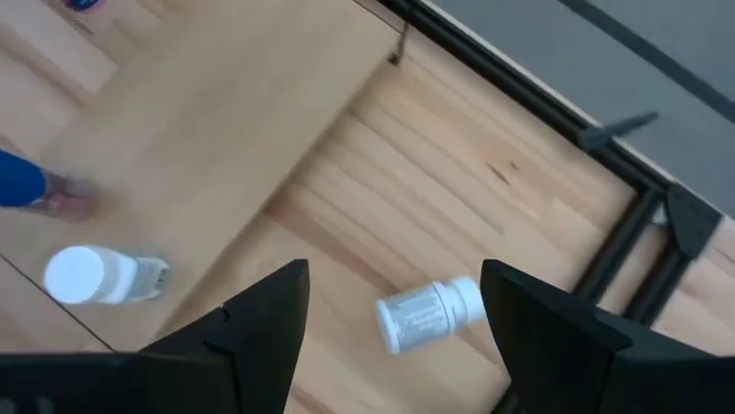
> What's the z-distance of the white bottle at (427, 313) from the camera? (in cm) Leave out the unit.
33.7
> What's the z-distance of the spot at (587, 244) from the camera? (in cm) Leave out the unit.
40.0
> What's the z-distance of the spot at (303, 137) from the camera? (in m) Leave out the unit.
0.362
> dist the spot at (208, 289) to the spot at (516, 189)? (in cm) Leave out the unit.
34.1
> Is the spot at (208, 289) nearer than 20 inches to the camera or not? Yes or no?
yes
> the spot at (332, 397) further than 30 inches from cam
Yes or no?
no
